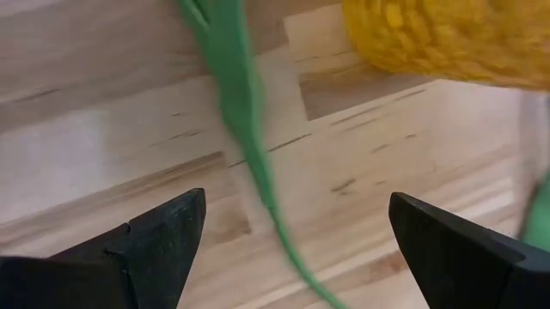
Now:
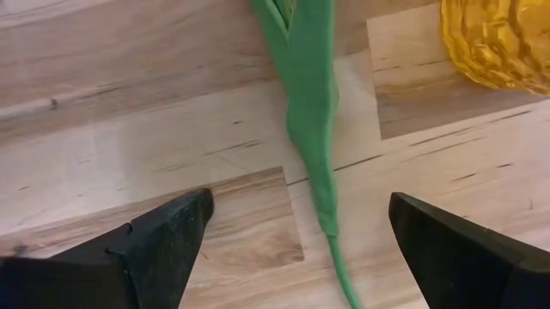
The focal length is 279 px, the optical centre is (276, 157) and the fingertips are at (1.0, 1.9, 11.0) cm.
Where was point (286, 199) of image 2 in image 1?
[229, 180]
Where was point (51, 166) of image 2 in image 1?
out of view
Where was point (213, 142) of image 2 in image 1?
[158, 134]
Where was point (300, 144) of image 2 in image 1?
[236, 131]
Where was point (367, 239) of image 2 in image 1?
[305, 209]
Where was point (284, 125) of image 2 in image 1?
[220, 115]
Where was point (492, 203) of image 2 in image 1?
[405, 169]
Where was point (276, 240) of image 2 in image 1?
[224, 217]
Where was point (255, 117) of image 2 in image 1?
[194, 109]
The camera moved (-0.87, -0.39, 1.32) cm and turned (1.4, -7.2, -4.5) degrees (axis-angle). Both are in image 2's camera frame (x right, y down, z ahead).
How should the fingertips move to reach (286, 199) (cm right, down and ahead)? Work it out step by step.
In image 1: (229, 180)
Lens distortion: small
Without the rotation = (229, 180) rotated by (-1.4, 7.2, 4.5) degrees = (262, 184)
Parallax in x = 262 - 286 = -24 px
Pixels from centre = 262 - 276 = -14 px
Depth = (focal length · move right - pixels from centre · move ahead) / parallax = (279 · (-0.87) - (-14) · 1.32) / (-24) = (-242.73 - (-18.48)) / (-24) = -224.25 / (-24) = 9.3 cm
Right of the camera = (x - centre x) · depth / focal length = (286 - 276) · 9.3 / 279 = 0.3 cm
Down from the camera = (y - centre y) · depth / focal length = (199 - 157) · 9.3 / 279 = 1.4 cm
From the fingertips = (right, down, depth) - fingertips = (0.3, 1.4, 9.3) - (1.0, 1.9, 11.0) = (-0.7, -0.5, -1.7) cm
Between the fingers? maybe
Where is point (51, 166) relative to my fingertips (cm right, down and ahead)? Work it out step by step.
In image 1: out of view, so can't triangulate
Depth by eye ≈ 9.5 cm
Right of the camera ≈ -7.8 cm
Down from the camera ≈ 0.3 cm
From the fingertips = (right, down, depth) - fingertips = (-7.8, 0.3, 9.5) - (1.0, 1.9, 11.0) = (-8.8, -1.6, -1.5) cm
Between the fingers? no
